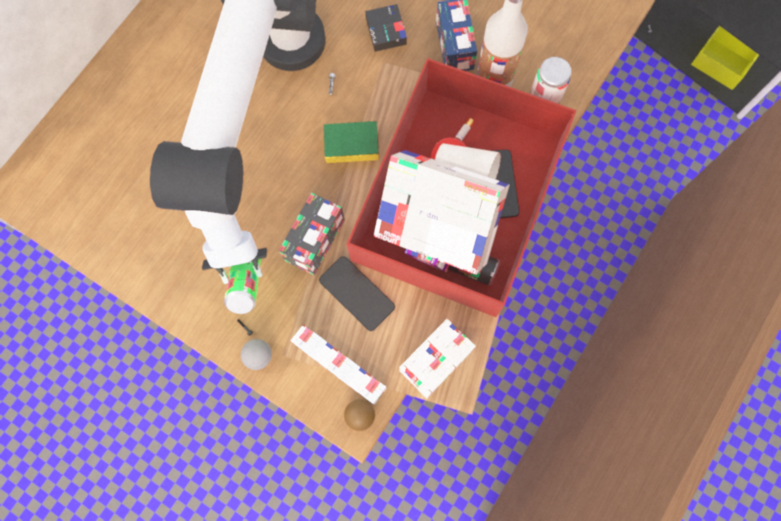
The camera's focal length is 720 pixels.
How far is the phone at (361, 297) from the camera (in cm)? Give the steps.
Actual size ≈ 14.6 cm
Edge pixels: (330, 266), (383, 319)
Size in the image = √((383 - 330)² + (319 - 266)²) = 75 px
Distance from the camera = focal length · actual size / size in the image = 720 · 14.6 / 75 = 140.2 cm
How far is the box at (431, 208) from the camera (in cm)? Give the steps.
Actual size ≈ 20.8 cm
Edge pixels: (383, 193), (495, 230)
Size in the image = √((495 - 383)² + (230 - 193)²) = 118 px
Distance from the camera = focal length · actual size / size in the image = 720 · 20.8 / 118 = 126.9 cm
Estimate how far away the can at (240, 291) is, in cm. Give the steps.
Actual size ≈ 9.1 cm
Edge pixels: (238, 313), (244, 263)
Size in the image = √((244 - 238)² + (313 - 263)²) = 50 px
Distance from the camera = focal length · actual size / size in the image = 720 · 9.1 / 50 = 131.0 cm
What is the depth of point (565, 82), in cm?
133.6
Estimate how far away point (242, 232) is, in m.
1.245
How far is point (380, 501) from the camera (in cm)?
201.9
